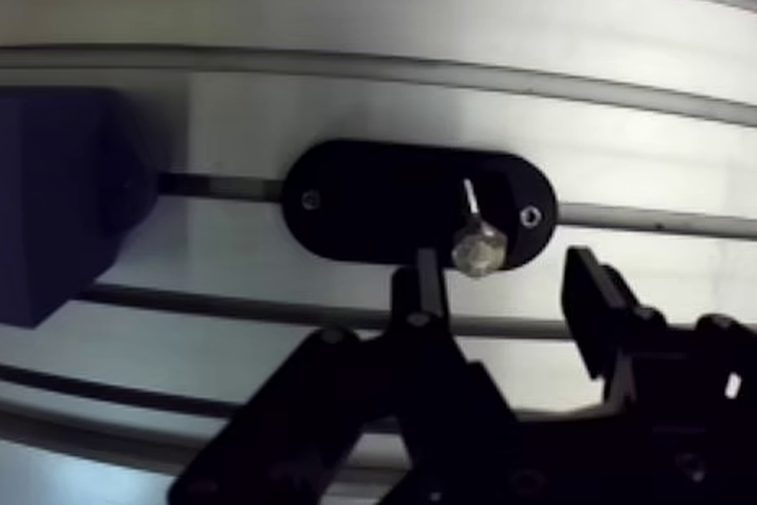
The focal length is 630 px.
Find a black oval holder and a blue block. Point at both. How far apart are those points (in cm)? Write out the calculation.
Black oval holder: pixel (376, 201), depth ≈ 22.8 cm
Blue block: pixel (8, 201), depth ≈ 16.6 cm
Difference in the image plane ≈ 11.2 cm
Depth difference = 22.8 - 16.6 = 6.2 cm
Total distance = √(difference in the image plane² + depth difference²) = √(11.2² + 6.2²) = 12.8 cm
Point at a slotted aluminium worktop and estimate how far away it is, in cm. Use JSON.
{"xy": [720, 98], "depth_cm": 23.3}
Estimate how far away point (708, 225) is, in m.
0.252
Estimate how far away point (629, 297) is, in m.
0.149
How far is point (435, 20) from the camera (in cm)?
22.5
